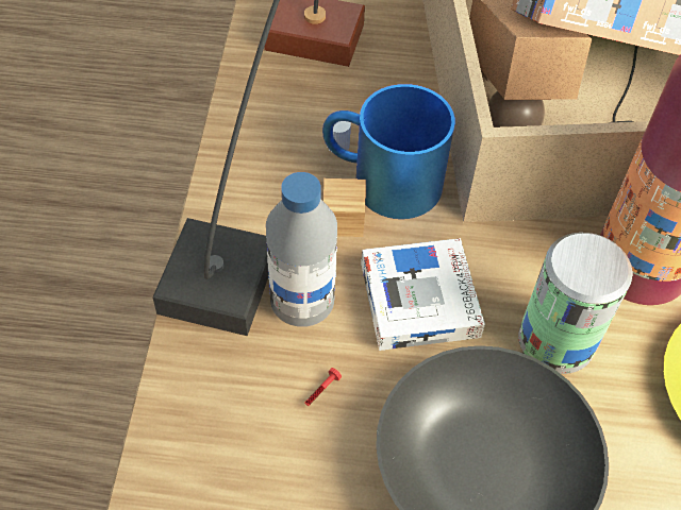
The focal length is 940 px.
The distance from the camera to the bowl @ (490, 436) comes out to 772 mm.
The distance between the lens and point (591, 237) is 742 mm.
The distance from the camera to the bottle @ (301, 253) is 737 mm.
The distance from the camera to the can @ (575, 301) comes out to 715 mm.
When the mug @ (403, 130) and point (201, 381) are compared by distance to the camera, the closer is point (201, 381).
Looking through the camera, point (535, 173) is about 846 mm away.
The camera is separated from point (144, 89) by 2039 mm.
